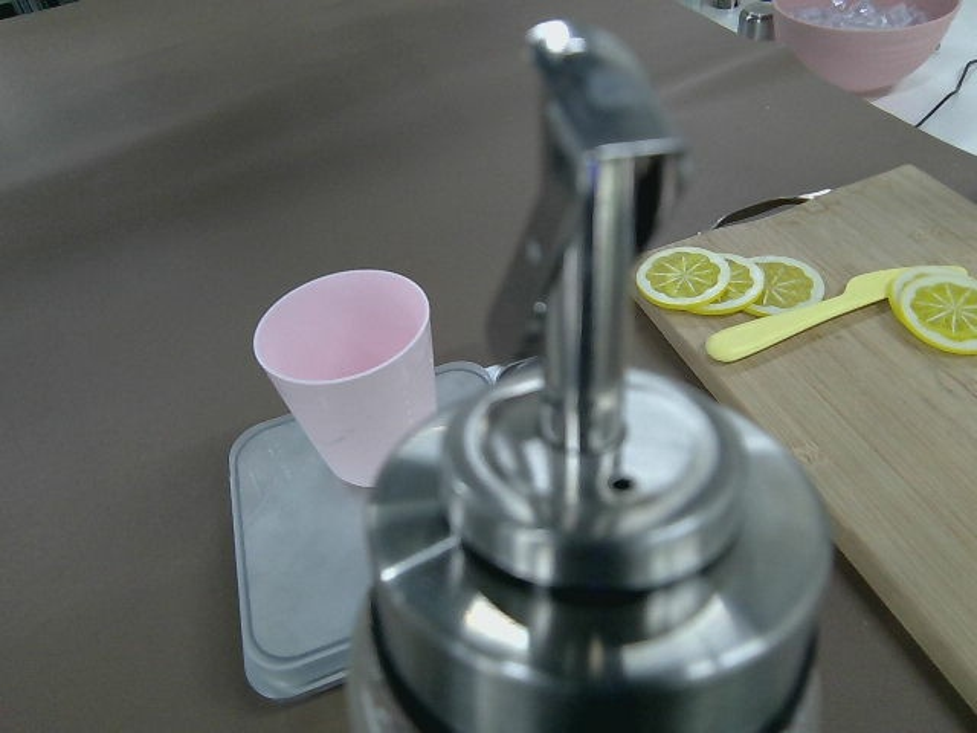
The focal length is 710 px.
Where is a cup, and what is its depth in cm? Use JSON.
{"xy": [344, 350], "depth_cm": 35.0}
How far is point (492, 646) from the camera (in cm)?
10.9
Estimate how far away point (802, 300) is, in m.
0.425
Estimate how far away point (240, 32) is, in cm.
95.5
